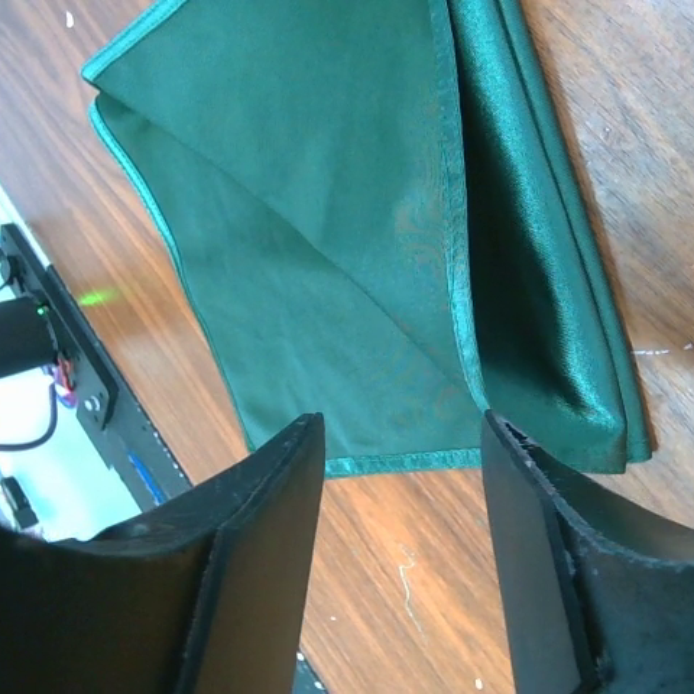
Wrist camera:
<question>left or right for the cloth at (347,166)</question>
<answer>left</answer>
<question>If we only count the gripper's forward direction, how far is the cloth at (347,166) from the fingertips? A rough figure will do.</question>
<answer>about 11 cm</answer>
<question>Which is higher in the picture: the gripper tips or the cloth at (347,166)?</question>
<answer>the cloth at (347,166)</answer>
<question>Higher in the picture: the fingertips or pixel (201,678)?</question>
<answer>the fingertips</answer>
